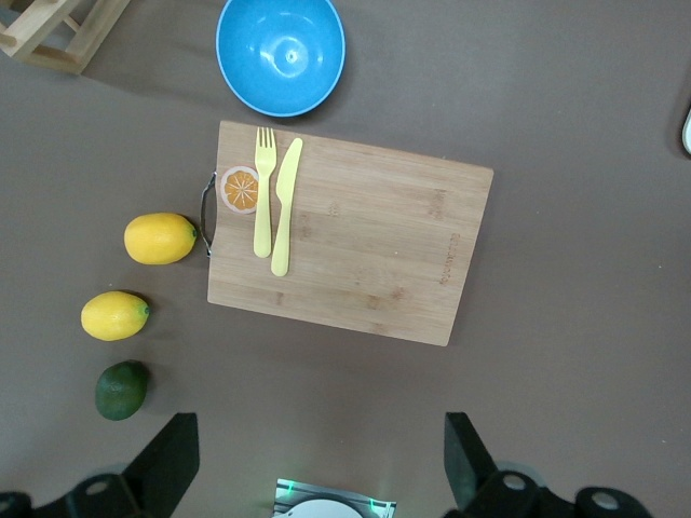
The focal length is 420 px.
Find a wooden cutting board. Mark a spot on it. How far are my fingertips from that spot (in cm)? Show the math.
Where the fingertips would meet: at (322, 421), depth ≈ 16.4 cm
Wooden cutting board: at (356, 248), depth ≈ 52.8 cm
Ahead = object depth - fingertip depth = 52.8 - 16.4 = 36.4 cm
Right of the fingertips ≈ 2.0 cm
Down from the fingertips ≈ -8.1 cm
Straight-line distance = √(ahead² + right² + down²) = √(36.4² + 2.0² + (-8.1)²) = 37.3 cm
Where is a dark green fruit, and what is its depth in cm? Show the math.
Pixel: (121, 390)
Opposite edges: (122, 362), (122, 419)
Size in pixels = 419 - 362 = 57 px
True size ≈ 7.7 cm
Distance from the camera = focal length × true size / size in pixels = 420 × 7.7 / 57 = 56.7 cm
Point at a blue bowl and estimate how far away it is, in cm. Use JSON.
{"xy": [281, 54], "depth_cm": 46.8}
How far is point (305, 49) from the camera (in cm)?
46.5
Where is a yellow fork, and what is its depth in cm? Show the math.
Pixel: (262, 194)
Opposite edges: (264, 257), (266, 129)
Size in pixels = √((266 - 264)² + (257 - 129)²) = 128 px
True size ≈ 15.7 cm
Distance from the camera = focal length × true size / size in pixels = 420 × 15.7 / 128 = 51.5 cm
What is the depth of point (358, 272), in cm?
53.8
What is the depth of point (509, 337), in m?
0.564
